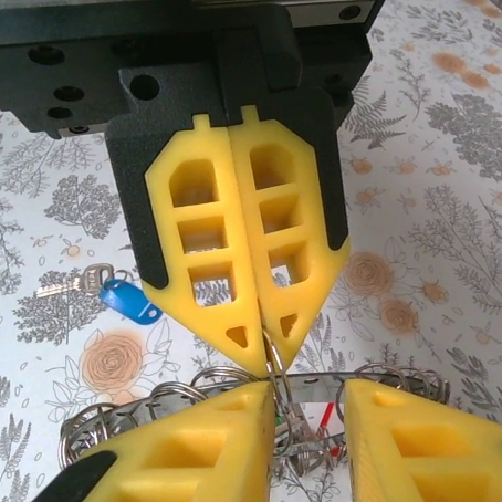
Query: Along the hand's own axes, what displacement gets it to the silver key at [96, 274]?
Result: 0.155 meters left; 0.090 meters down; 0.210 meters forward
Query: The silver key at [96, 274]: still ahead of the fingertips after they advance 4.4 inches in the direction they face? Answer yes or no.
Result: yes
